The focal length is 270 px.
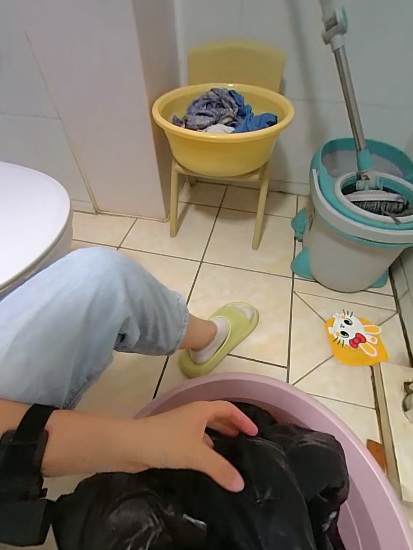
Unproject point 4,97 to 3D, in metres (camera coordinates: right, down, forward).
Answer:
(-0.595, -0.525, 0.810)

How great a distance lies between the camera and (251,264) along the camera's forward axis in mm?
933

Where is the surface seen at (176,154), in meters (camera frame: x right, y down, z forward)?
(-0.081, -0.327, 0.743)

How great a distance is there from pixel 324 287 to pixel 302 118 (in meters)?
0.604

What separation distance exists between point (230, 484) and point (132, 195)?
959mm

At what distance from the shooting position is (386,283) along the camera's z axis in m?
0.880

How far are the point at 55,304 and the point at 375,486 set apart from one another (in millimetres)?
515

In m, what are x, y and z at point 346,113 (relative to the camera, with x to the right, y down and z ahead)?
(0.471, -0.544, 0.923)

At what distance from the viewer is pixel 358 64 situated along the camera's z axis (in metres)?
0.703

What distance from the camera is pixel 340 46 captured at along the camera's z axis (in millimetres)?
608

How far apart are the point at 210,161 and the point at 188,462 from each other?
0.643 m

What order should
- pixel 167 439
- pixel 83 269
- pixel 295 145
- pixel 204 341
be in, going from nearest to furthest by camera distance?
1. pixel 167 439
2. pixel 83 269
3. pixel 204 341
4. pixel 295 145

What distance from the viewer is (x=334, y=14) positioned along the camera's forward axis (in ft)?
1.820

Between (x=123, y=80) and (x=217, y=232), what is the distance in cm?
53.6

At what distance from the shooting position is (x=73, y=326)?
0.276 m

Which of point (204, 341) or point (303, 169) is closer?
point (204, 341)

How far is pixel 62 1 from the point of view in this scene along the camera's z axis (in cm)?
72.4

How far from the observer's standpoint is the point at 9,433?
0.235 meters

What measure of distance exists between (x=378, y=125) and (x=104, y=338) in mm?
1159

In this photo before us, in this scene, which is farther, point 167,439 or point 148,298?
point 148,298

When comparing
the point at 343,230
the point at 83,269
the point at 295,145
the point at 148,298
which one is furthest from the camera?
the point at 295,145

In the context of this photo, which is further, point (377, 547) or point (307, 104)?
point (307, 104)

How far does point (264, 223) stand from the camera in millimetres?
1101
